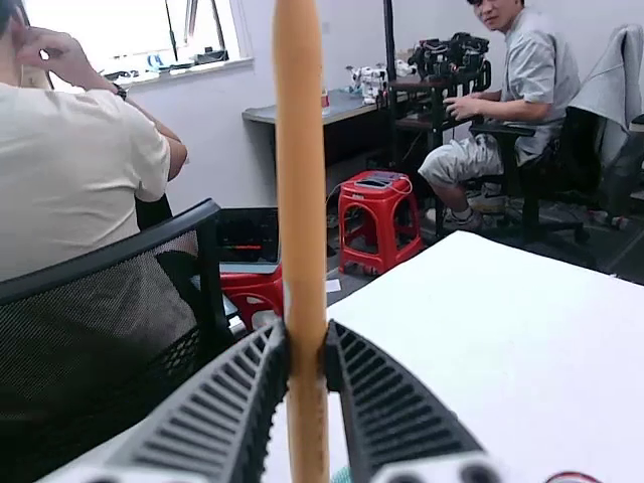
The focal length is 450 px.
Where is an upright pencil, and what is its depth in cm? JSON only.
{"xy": [299, 151], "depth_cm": 10.8}
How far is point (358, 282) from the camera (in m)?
2.362
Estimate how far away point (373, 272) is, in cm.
239.5
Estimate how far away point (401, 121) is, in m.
2.621
